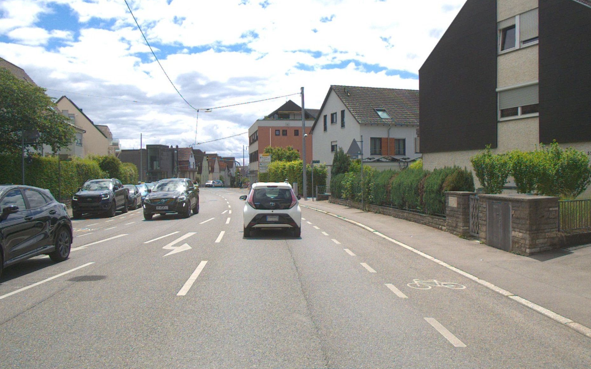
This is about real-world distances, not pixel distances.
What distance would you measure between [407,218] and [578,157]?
19.5 ft

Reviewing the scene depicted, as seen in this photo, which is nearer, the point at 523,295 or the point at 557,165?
the point at 523,295

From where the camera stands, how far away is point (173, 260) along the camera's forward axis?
9.92 meters

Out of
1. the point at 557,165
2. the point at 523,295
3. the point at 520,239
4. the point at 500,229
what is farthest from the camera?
the point at 557,165

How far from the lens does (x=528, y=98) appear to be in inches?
828

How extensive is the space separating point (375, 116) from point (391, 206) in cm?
2915

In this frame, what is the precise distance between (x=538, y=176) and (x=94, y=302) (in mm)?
13384

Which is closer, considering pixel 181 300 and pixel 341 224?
pixel 181 300

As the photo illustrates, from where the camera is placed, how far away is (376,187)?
23.1 m

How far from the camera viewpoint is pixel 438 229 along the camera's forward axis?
51.1ft

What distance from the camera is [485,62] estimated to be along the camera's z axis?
2298cm

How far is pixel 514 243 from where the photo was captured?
10999 mm

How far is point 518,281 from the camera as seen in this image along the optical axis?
25.9 feet

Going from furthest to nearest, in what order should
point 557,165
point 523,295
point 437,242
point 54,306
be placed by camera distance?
point 557,165 > point 437,242 > point 523,295 > point 54,306

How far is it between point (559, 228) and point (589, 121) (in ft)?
31.4

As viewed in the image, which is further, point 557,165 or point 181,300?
point 557,165

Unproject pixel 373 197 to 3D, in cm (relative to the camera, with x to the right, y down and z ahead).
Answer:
(363, 59, 2397)

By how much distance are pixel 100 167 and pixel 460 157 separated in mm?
27306

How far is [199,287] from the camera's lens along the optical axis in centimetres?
732

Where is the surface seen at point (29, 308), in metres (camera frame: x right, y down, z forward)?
(-3.22, 1.43, 6.24)

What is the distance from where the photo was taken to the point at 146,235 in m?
15.0

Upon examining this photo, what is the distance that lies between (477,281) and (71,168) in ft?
95.1

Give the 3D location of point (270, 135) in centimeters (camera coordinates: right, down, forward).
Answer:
(-391, -725, 7993)
